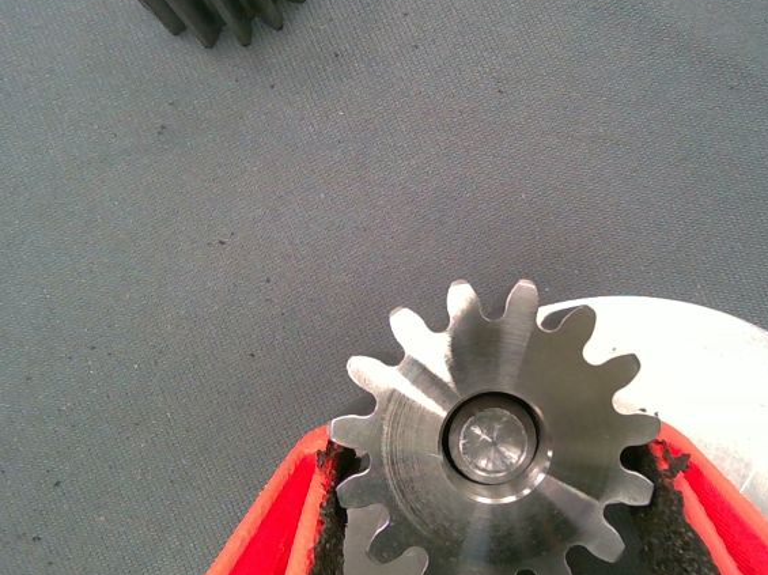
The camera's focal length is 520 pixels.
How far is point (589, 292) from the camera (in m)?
0.118
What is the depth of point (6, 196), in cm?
11.7
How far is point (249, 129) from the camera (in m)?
0.118
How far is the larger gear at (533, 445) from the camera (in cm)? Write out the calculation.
Physical span ≈ 4.3 cm
Opposite edges: (355, 449), (643, 443)
Span in pixels = √((643 − 355)² + (449 − 443)²) = 288 px
Distance = focal length × physical span / span in pixels = 520 × 4.3 / 288 = 7.8 cm
